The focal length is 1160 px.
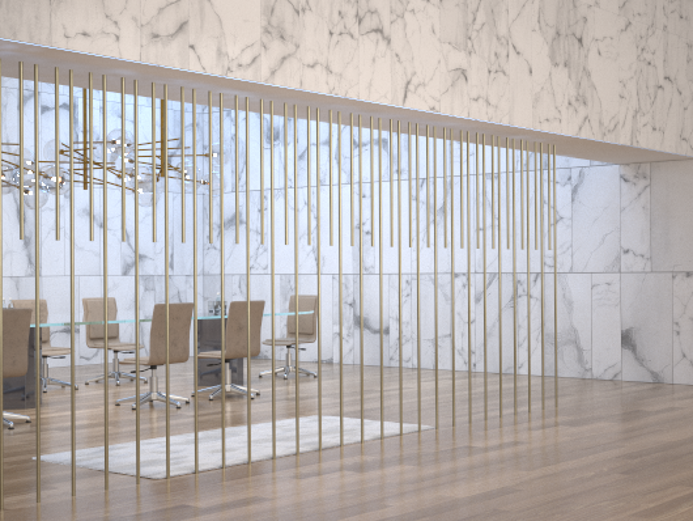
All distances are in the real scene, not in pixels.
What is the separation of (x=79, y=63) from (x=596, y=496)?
12.7ft

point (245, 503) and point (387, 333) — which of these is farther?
point (387, 333)

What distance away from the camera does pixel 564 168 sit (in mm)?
13966

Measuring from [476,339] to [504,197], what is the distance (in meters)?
1.84

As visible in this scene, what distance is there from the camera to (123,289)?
1673cm

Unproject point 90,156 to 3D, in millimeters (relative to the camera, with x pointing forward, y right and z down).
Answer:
(6744, -1494, -607)

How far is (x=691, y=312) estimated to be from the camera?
509 inches

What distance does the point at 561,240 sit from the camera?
45.8 ft

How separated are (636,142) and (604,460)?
15.3 ft

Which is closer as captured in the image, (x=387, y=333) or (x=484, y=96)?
(x=484, y=96)

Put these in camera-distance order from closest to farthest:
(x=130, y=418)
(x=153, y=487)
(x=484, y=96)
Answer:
(x=153, y=487) → (x=484, y=96) → (x=130, y=418)

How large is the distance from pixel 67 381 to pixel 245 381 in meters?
2.13

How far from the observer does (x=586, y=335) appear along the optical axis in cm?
1375

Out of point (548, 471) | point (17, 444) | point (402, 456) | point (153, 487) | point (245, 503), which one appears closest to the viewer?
point (245, 503)

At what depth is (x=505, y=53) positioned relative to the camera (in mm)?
9736

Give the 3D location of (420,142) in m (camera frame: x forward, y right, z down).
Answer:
(15.30, 0.97, -1.56)

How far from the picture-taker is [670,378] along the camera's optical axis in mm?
13083

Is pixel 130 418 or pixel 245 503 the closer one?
pixel 245 503

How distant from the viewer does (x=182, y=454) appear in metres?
7.97

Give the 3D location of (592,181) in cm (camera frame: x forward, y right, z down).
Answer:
(1371, 289, -93)

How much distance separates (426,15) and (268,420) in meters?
3.67

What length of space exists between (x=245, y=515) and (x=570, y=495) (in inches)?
73.9

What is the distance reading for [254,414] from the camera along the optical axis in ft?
34.2
